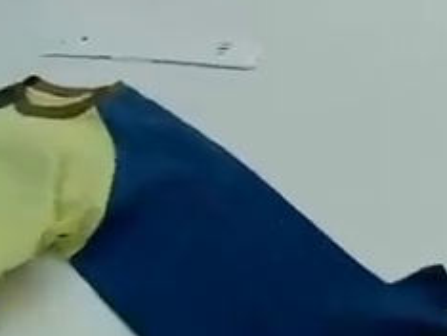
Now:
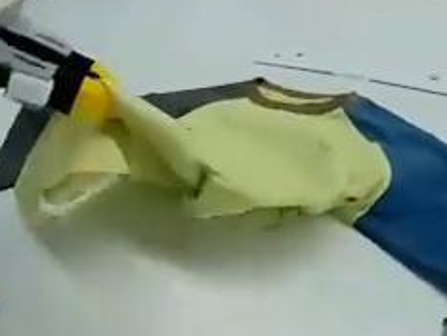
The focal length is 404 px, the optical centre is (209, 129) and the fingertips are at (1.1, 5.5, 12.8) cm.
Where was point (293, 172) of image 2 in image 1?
[10, 210]
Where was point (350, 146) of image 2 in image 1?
[84, 160]
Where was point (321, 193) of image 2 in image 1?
[28, 238]
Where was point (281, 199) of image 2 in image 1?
out of view
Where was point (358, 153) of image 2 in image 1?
[86, 171]
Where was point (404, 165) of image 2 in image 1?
[135, 181]
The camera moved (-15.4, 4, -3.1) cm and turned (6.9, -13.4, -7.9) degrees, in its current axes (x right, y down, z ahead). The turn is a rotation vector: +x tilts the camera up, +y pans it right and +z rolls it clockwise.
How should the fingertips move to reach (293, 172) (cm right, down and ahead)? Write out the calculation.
In image 1: (10, 210)
Lens distortion: too large to triangulate
Depth by eye ≈ 31.1 cm
Right of the camera ≈ 6.6 cm
Down from the camera ≈ 3.4 cm
Offset = (right, down, depth) − fingertips = (6.6, 3.4, 31.1) − (1.1, 5.5, 12.8) = (5.5, -2.1, 18.3) cm
Would the fingertips close on that exact spot? no
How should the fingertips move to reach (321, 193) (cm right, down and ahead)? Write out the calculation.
In image 1: (28, 238)
Lens distortion: too large to triangulate
Depth by eye ≈ 28.3 cm
Right of the camera ≈ 8.2 cm
Down from the camera ≈ 4.7 cm
Offset = (right, down, depth) − fingertips = (8.2, 4.7, 28.3) − (1.1, 5.5, 12.8) = (7.1, -0.8, 15.5) cm
Would the fingertips close on that exact spot? no
